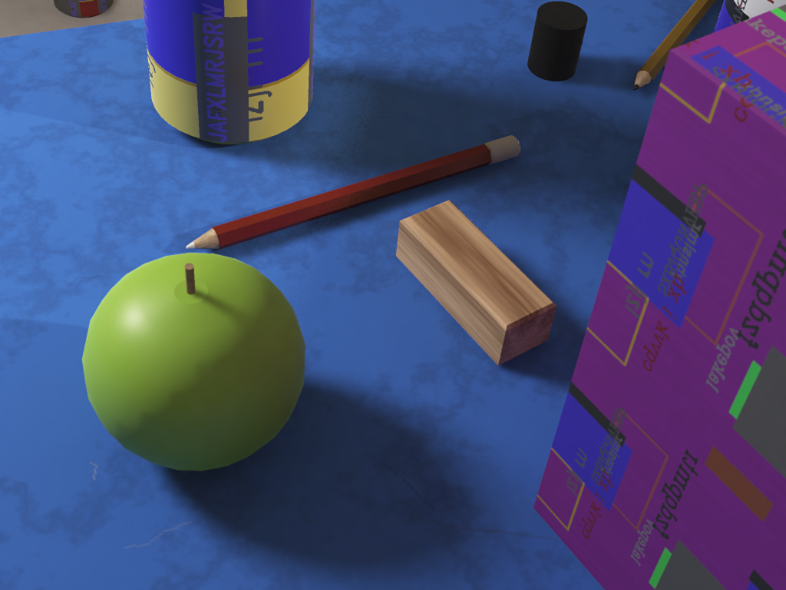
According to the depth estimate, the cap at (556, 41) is 498 mm from the camera.
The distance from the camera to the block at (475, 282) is 397 mm.
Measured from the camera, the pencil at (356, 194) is 442 mm away.
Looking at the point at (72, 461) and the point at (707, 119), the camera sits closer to the point at (707, 119).
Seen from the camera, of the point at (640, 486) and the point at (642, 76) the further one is the point at (642, 76).
